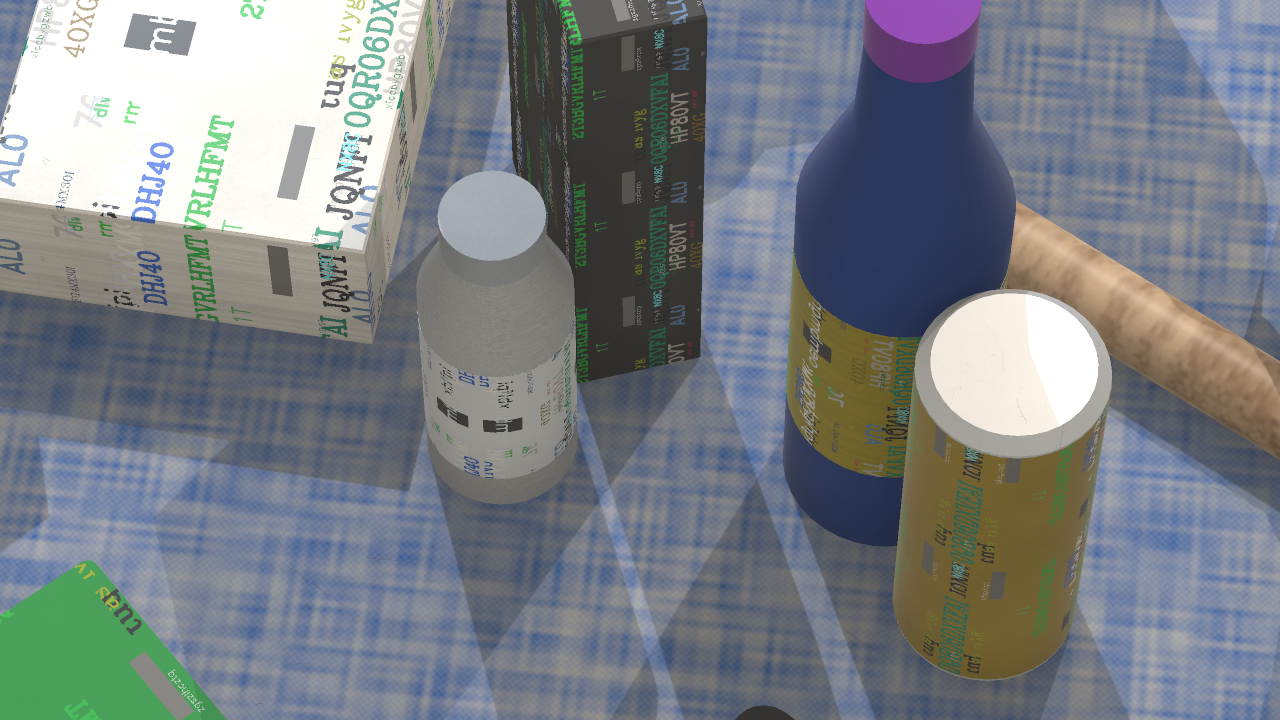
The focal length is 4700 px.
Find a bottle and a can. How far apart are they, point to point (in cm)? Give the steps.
Bottle: at (497, 343), depth ≈ 131.7 cm
Can: at (999, 482), depth ≈ 125.9 cm
Difference across the image ≈ 14.1 cm
Depth difference = 131.7 - 125.9 = 5.8 cm
Total distance = sqrt(difference across the image^2 + depth difference^2) = sqrt(14.1^2 + 5.8^2) = 15.2 cm
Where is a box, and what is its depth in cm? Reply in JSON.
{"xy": [617, 166], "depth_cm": 131.9}
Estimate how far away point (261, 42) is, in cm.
141.6
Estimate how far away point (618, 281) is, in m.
1.369
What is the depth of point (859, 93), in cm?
123.3
